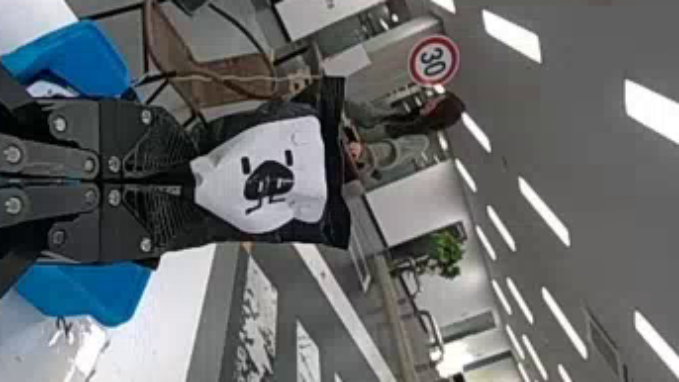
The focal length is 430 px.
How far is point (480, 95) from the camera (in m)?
5.99
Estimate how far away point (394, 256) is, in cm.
907.2
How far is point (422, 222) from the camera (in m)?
9.18
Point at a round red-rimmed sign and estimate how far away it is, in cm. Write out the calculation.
Location: (436, 54)
Edges: (408, 61), (460, 61)
Size in pixels = 460 - 408 = 52 px
True size ≈ 45.0 cm
Distance from the camera = focal length * true size / size in pixels = 430 * 45.0 / 52 = 372.1 cm
